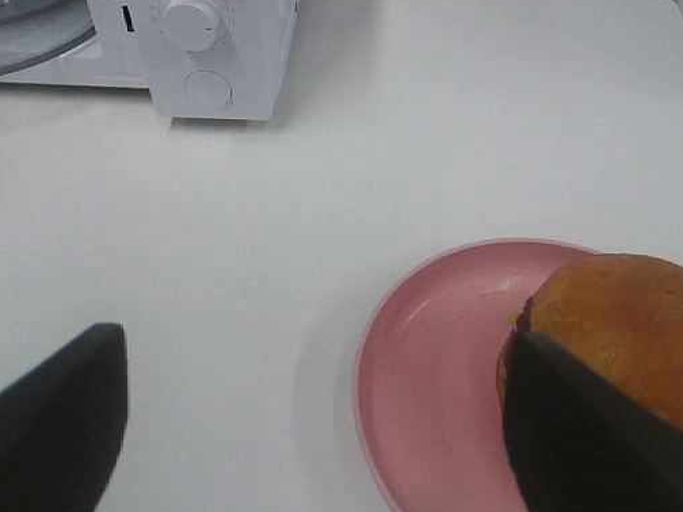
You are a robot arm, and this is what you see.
What's the remaining forward stroke to the pink plate near <438, 366>?
216 millimetres
Give me the fingertip distance to the burger near <636, 333>.
185 millimetres
How far across, left or right, is the pink plate near <438, 366> from the jaws?
Right by 68 millimetres
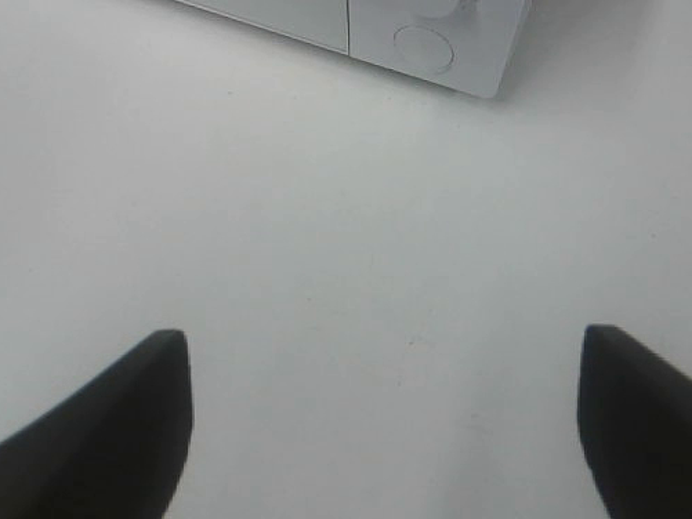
What's the remaining forward stroke to the round button near <424, 51>?
290 millimetres
How far across, left or right, is the round button near <424, 51> from the jaws?
Right by 29 millimetres
